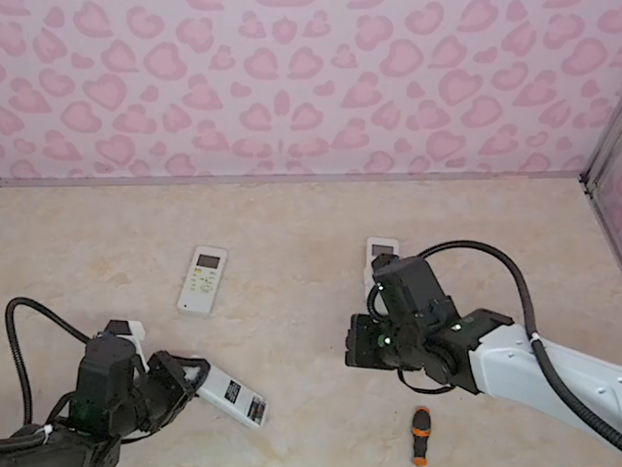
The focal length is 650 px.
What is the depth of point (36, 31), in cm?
102.4
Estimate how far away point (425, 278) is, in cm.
72.1
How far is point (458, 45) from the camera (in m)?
1.061
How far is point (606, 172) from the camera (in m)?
1.237
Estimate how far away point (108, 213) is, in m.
1.190
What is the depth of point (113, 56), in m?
1.061
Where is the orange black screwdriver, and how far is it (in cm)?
(420, 426), 91.4 cm
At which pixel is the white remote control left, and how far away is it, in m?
(203, 277), 1.068 m
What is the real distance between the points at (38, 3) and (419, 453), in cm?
85.4
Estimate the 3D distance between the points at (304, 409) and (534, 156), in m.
0.682
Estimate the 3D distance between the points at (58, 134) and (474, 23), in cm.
72.8
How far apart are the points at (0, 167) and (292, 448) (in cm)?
75.5
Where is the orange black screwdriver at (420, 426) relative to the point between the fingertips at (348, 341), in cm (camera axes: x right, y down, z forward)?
10.0, 11.7, -0.9
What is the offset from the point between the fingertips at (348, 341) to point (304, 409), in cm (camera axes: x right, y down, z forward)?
-6.0, 10.1, 1.7
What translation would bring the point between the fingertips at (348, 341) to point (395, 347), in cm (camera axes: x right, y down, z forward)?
3.5, -1.5, -14.0
